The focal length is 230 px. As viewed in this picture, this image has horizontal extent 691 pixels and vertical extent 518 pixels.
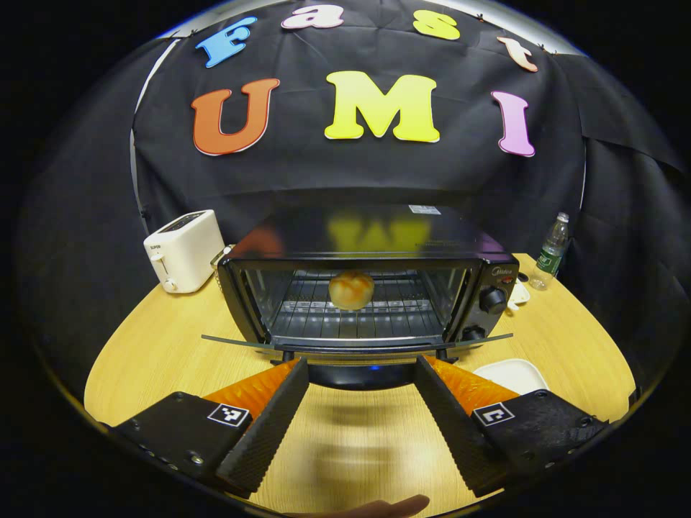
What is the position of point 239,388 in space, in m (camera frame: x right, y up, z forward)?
(-0.059, -0.077, 0.095)

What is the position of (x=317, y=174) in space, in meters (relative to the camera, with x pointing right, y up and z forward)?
(-0.080, 0.264, 0.592)

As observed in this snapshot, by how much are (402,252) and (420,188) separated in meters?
0.49

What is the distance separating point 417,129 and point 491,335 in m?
0.60

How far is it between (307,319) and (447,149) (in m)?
0.62

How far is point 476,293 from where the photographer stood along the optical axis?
20.8 centimetres

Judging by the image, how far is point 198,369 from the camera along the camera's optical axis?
0.26m

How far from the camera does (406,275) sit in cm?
42.2

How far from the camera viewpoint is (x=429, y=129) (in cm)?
52.3

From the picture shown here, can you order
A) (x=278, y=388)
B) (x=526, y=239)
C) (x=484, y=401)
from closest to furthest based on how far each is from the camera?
(x=484, y=401) < (x=278, y=388) < (x=526, y=239)

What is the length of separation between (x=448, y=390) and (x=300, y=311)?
26.8cm

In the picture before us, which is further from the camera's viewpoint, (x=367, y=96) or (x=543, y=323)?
(x=367, y=96)

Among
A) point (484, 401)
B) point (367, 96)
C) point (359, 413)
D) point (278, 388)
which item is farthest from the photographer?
point (367, 96)

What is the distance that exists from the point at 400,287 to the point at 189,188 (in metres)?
0.69

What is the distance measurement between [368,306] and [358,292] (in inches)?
1.83

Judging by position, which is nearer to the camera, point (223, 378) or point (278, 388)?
point (278, 388)

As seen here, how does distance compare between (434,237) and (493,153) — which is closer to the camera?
(434,237)

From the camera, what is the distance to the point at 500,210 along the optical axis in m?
0.61

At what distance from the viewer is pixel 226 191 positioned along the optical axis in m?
0.59

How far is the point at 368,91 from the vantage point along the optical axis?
1.541ft

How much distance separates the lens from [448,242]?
23.2 centimetres

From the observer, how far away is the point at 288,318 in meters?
0.32

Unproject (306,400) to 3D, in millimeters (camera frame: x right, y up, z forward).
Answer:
(-52, -198, 233)
